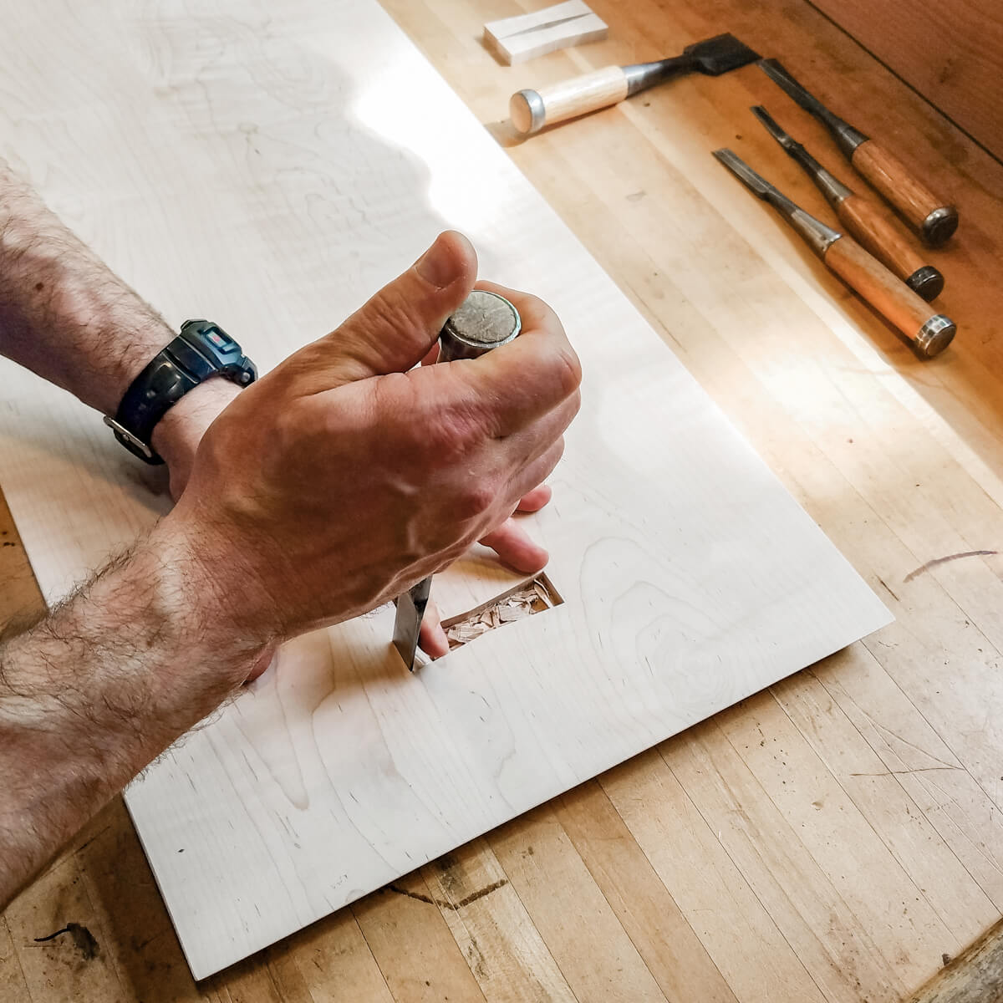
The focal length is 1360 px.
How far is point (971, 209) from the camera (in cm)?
80.0
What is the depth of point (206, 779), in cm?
54.2
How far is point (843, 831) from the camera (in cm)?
56.9
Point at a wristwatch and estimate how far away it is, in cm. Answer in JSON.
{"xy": [176, 382], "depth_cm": 59.1}
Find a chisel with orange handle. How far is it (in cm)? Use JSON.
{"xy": [854, 266], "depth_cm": 74.5}
